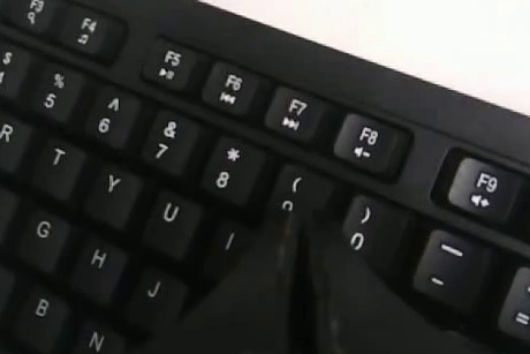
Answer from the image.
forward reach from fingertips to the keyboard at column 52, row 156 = 4.7 centimeters
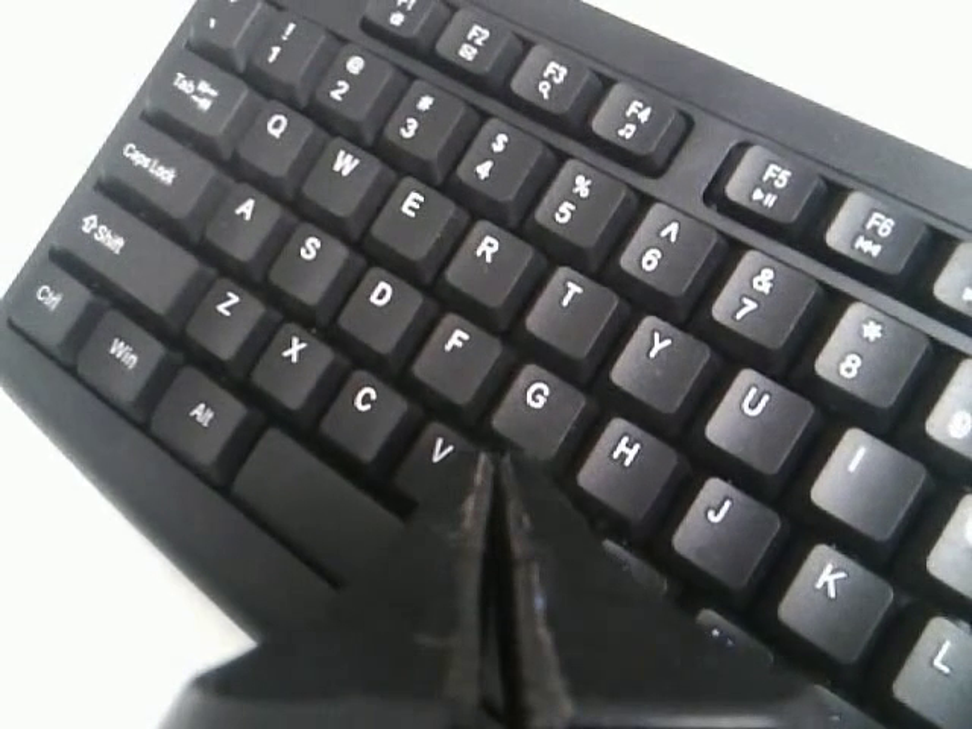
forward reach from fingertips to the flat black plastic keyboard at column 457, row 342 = 3.5 centimeters
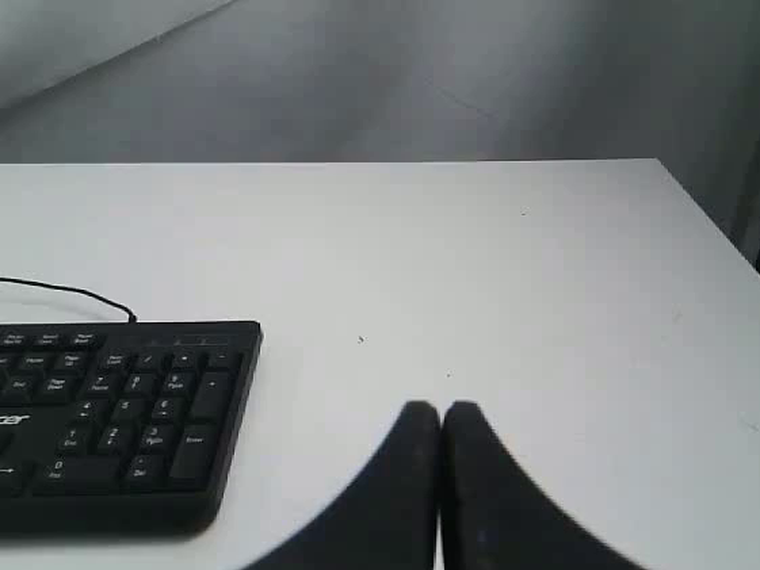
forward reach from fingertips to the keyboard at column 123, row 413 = 19.9 centimeters
